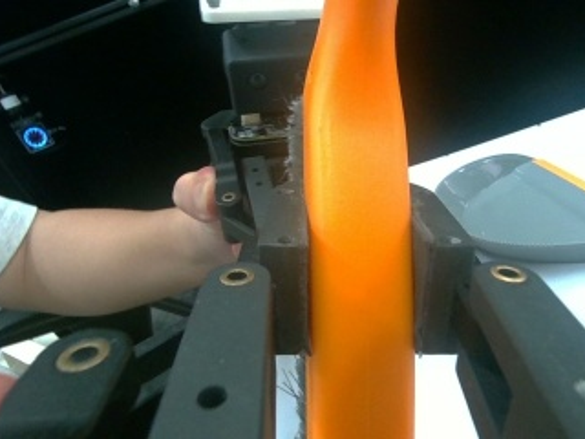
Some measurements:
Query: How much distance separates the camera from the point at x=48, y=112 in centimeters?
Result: 121.3
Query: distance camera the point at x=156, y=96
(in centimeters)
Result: 120.0
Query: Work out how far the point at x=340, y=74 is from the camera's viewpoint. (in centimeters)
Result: 8.2
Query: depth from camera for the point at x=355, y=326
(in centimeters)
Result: 8.0
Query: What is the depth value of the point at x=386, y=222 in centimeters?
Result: 8.0
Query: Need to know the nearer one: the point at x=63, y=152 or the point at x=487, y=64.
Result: point at x=487, y=64
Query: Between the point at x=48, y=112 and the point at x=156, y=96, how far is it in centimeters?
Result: 32.0
